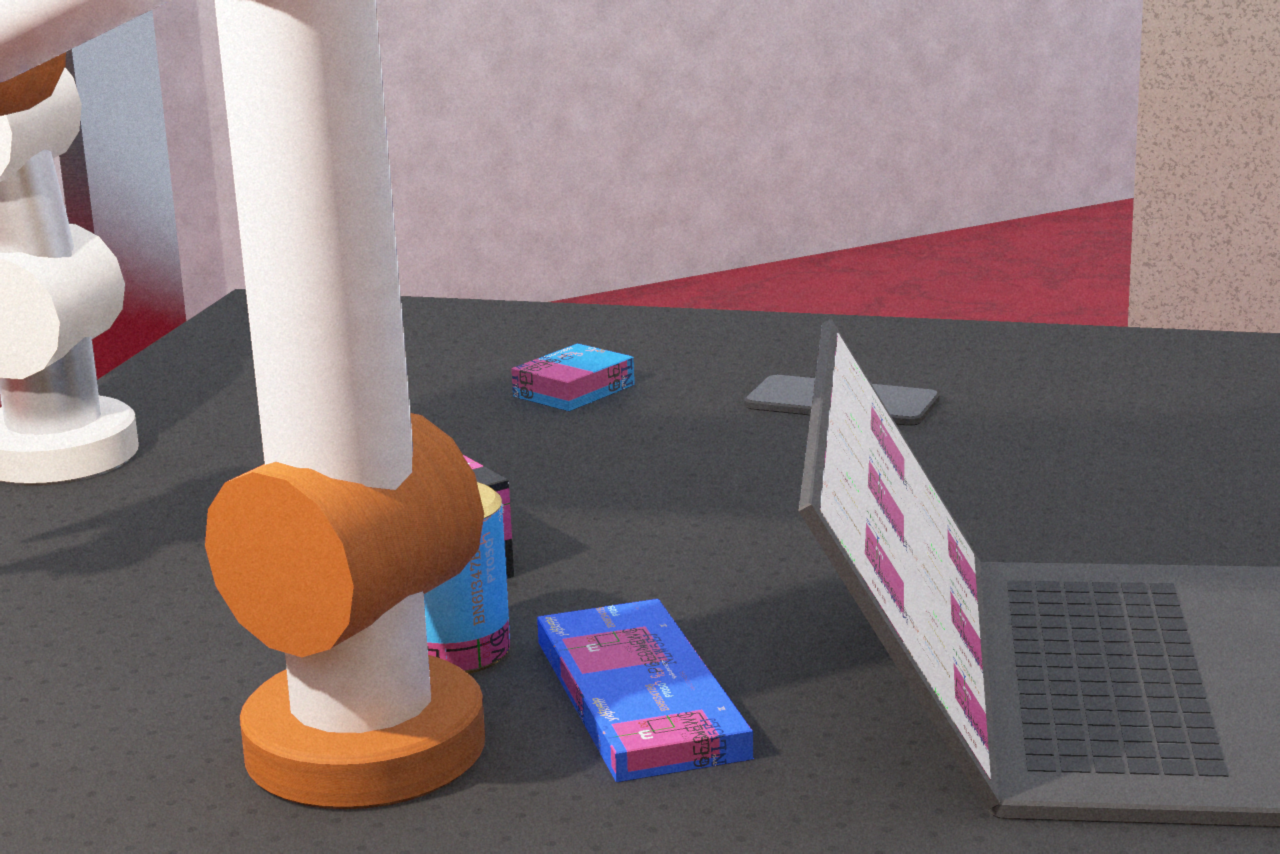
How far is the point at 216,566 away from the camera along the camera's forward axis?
121.8cm

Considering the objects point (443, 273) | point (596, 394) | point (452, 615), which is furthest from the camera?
point (443, 273)

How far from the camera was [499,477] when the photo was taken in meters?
1.500

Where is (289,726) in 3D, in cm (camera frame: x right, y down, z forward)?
(-20.4, 17.4, 124.4)

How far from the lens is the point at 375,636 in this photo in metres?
1.218

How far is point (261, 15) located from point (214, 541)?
11.91 inches

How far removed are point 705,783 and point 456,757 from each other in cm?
14.5

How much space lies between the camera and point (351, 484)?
118.2 cm

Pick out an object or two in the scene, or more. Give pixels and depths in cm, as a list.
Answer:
- laptop [1049,642]: 136.5 cm

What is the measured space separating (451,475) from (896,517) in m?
0.278

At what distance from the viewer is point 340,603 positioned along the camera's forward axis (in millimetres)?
1171

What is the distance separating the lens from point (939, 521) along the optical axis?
1.429 meters

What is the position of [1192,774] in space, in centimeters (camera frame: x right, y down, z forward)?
(31.0, 19.5, 120.1)

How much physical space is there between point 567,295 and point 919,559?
126.68 inches

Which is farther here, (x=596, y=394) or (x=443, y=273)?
(x=443, y=273)

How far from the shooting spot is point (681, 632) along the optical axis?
1.381 meters

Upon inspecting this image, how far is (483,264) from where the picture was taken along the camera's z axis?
4.378m

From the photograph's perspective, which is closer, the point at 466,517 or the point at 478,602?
the point at 466,517
